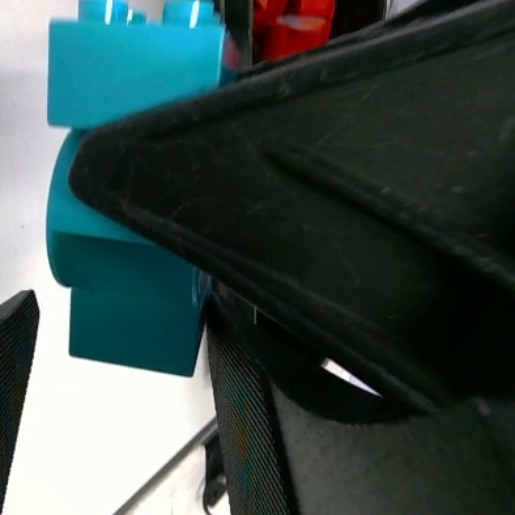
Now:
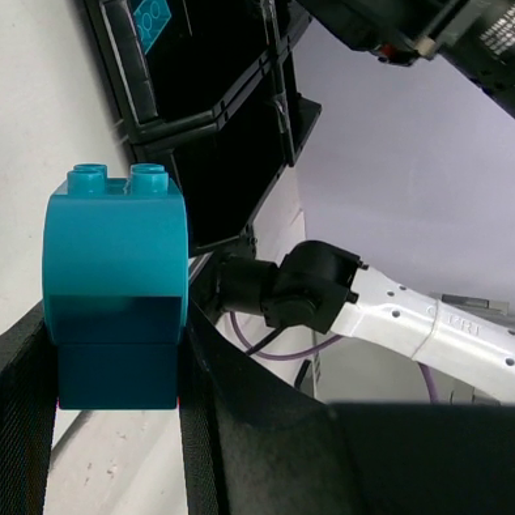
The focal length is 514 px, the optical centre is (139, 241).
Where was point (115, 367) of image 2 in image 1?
moved
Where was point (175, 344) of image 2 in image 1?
on the gripper
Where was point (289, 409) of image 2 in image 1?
on the gripper
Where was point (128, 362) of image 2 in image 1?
moved
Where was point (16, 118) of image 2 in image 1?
hidden
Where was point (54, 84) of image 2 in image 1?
hidden
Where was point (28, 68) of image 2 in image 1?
hidden
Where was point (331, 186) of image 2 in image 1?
hidden
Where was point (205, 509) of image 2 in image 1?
on the gripper
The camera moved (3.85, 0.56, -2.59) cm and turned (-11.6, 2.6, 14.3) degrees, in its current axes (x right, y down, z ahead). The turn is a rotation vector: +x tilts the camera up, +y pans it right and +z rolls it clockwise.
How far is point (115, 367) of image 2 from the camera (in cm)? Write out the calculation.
Same point in image 1: it moved, so can't triangulate
Estimated depth ≈ 12.0 cm
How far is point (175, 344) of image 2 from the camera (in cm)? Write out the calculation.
Same point in image 1: it moves with the camera, so can't triangulate
Estimated depth ≈ 11.8 cm
